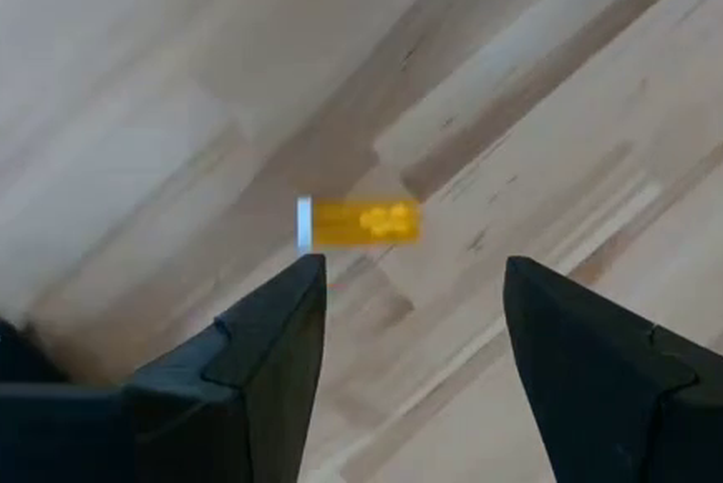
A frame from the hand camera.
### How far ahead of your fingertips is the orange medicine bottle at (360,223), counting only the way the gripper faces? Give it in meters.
0.174

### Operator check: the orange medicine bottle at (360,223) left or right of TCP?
left

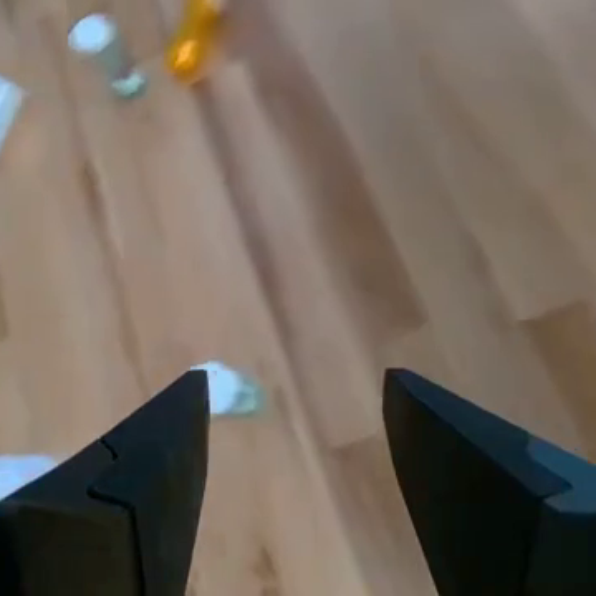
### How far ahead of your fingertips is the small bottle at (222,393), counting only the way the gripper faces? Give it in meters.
0.176

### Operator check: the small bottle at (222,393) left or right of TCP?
left

